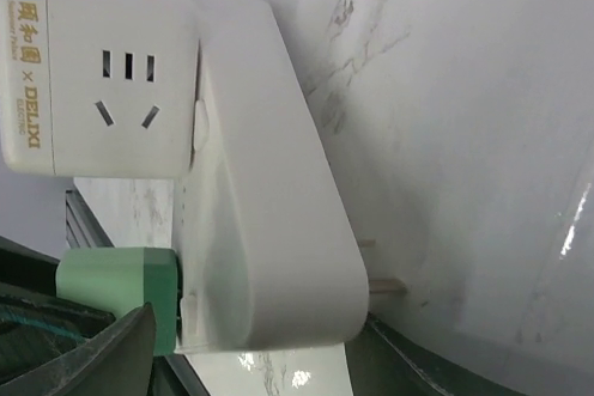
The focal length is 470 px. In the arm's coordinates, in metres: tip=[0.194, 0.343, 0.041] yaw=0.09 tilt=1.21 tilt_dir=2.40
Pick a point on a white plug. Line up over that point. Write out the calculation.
White plug: at (94, 67)
Where the gripper would land: (249, 316)
Offset right in the image ≈ -0.016 m
Offset up in the image ≈ 0.076 m
Image right, in the arm's axes = (cos(yaw), sin(yaw)) = (cos(0.09), sin(0.09)) = (0.996, 0.090)
Image up, in the arm's axes = (-sin(yaw), cos(yaw)) = (-0.090, 0.996)
Move = offset right × image right + offset up × image up = -0.016 × (0.996, 0.090) + 0.076 × (-0.090, 0.996) = (-0.023, 0.074) m
Target = tip + move = (0.194, 0.343) + (-0.023, 0.074) = (0.171, 0.417) m
Length of the move = √((-0.023)² + 0.074²) = 0.077 m
Lined up before moving (within 0.02 m)? 0.077 ≥ 0.02, so no
